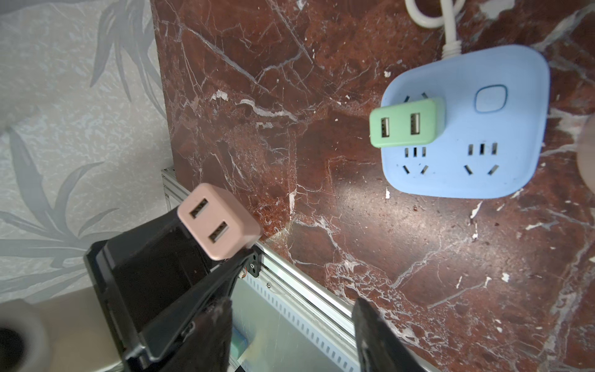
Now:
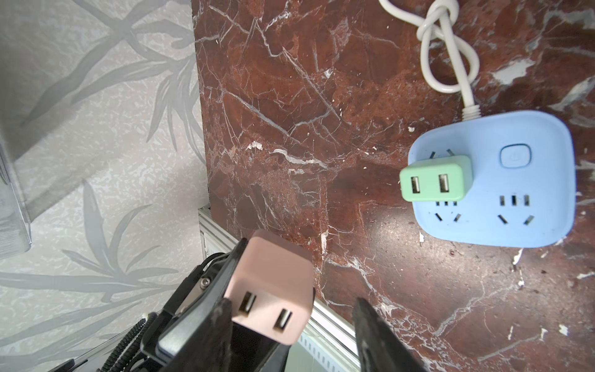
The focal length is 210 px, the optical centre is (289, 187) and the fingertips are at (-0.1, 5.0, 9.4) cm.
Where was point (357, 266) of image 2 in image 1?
[323, 225]
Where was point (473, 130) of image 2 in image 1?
[452, 70]
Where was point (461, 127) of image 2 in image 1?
[439, 66]
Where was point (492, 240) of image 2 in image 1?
[455, 192]
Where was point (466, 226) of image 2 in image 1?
[432, 179]
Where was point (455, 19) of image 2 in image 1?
out of view
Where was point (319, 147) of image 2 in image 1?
[289, 96]
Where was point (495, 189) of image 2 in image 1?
[465, 138]
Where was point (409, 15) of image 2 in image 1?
out of view
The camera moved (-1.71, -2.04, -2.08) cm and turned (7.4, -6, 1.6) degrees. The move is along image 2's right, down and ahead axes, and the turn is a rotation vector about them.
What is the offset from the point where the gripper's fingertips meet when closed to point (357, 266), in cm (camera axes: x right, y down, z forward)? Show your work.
Same point in image 1: (323, 225)
Lens distortion: small, but non-square pixels can throw off triangulation
Depth ≈ 30.5 cm
Right of the camera ≈ 9.8 cm
Down from the camera ≈ 10.7 cm
Offset = (right, down, depth) − fingertips = (9.8, 10.7, 30.5) − (-0.1, 5.0, 9.4) = (9.9, 5.7, 21.1) cm
Between the fingers? no
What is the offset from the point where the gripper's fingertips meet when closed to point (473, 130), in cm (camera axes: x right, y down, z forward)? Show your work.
Same point in image 1: (452, 70)
Lens distortion: small
Without the rotation = (452, 70) rotated by (-7.4, 6, -1.6) degrees = (475, 90)
Disparity in y = 90 − 130 = -40 px
Pixels from centre = 90 − 187 = -97 px
Depth = (focal length × move down − pixels from centre × move ahead) ÷ disparity = (210 × (-2.04) − (-97) × (-2.08)) ÷ (-40) = (-428.4 − 201.76) ÷ (-40) = -630.16 ÷ (-40) = 15.8 cm
Right of the camera ≈ 13.9 cm
Down from the camera ≈ -4.0 cm
Offset = (right, down, depth) − fingertips = (13.9, -4.0, 15.8) − (-0.1, 5.0, 9.4) = (14.0, -9.0, 6.4) cm
Between the fingers? no
